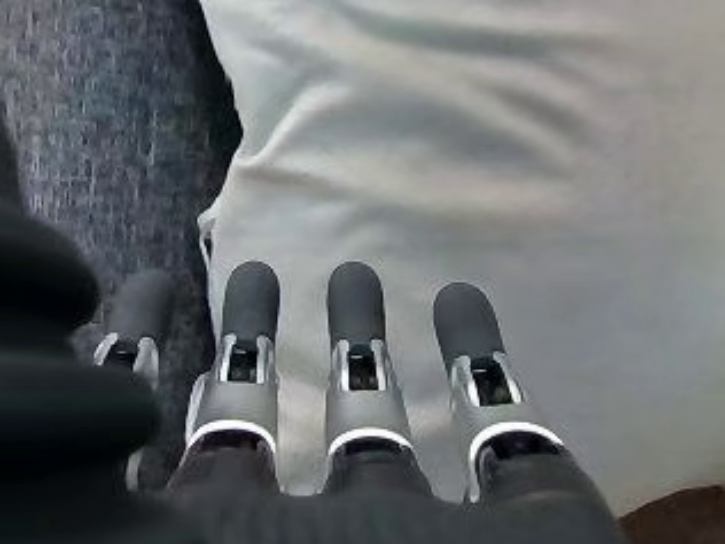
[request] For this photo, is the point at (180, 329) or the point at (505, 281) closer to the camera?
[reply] The point at (505, 281)
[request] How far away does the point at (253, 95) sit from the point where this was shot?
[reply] 27.1 cm
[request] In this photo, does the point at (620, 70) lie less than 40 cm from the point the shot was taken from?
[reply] Yes
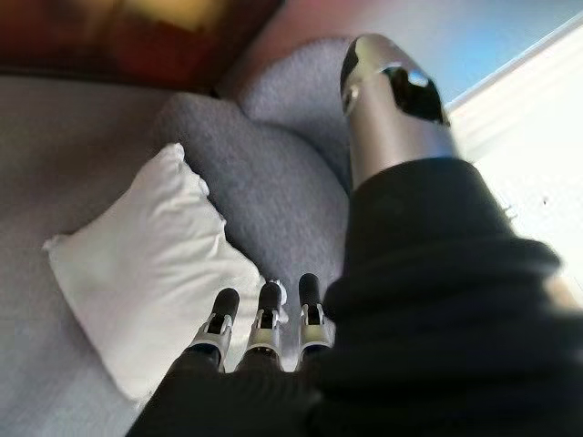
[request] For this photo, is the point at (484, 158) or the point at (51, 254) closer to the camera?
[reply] The point at (51, 254)
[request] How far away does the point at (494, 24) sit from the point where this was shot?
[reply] 88.6 cm
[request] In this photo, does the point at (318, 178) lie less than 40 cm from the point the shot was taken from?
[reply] No
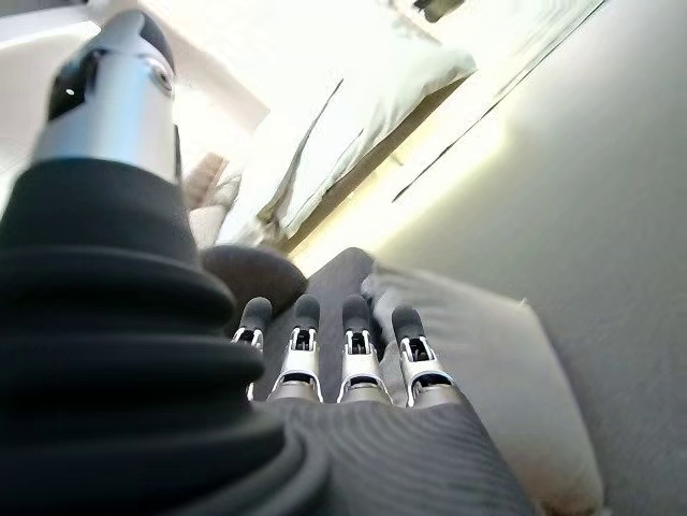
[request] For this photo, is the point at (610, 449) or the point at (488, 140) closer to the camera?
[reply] The point at (610, 449)
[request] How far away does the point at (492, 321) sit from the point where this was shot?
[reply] 57.8 cm
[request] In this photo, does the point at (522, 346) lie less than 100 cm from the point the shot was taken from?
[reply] Yes
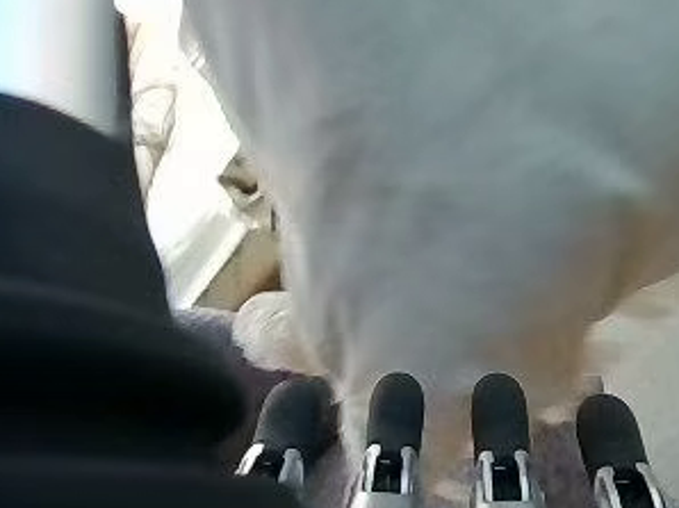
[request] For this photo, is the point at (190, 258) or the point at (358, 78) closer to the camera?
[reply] The point at (358, 78)
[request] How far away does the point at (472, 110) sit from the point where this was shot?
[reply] 20.7 cm
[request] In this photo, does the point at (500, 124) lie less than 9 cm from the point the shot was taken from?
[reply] No
